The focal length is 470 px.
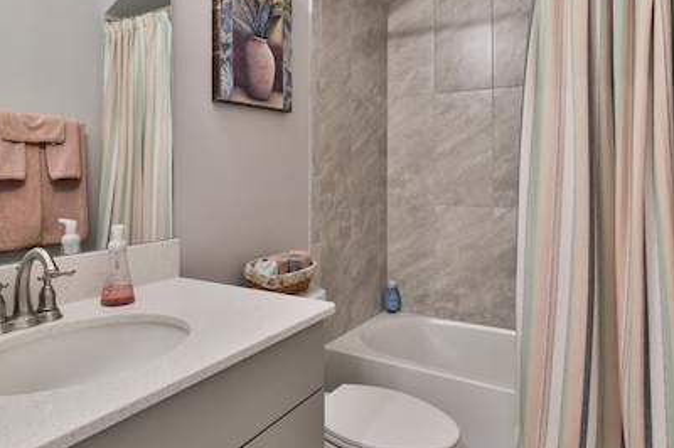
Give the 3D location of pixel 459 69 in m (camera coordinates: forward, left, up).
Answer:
(2.33, -0.61, 0.78)

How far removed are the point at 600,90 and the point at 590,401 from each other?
98 cm

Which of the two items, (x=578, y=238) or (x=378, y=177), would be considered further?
(x=378, y=177)

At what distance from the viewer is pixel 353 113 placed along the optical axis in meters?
2.23

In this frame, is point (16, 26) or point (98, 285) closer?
point (16, 26)

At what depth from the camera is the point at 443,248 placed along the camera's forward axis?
2.48 metres

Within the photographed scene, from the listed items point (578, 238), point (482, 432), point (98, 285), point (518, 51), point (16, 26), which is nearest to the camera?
point (16, 26)

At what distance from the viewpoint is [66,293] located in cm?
105

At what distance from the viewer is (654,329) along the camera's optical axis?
58.0 inches

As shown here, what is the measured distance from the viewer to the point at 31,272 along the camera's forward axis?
94 centimetres

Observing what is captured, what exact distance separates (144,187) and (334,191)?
1.04 metres

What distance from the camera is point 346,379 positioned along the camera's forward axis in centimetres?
204

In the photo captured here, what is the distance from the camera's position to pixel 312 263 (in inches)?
64.3

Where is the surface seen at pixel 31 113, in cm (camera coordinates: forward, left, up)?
(96, 66, 24)

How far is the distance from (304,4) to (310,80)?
0.31m

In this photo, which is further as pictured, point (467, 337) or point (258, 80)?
point (467, 337)

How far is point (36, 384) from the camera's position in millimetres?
866

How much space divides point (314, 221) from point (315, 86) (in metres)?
0.57

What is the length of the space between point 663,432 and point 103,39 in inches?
73.2

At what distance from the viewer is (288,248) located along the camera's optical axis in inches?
74.0

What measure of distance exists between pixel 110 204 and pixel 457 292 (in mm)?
1806

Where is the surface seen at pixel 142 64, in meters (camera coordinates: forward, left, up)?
(1.18, 0.52, 0.42)

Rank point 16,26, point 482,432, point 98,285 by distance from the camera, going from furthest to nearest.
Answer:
point 482,432, point 98,285, point 16,26
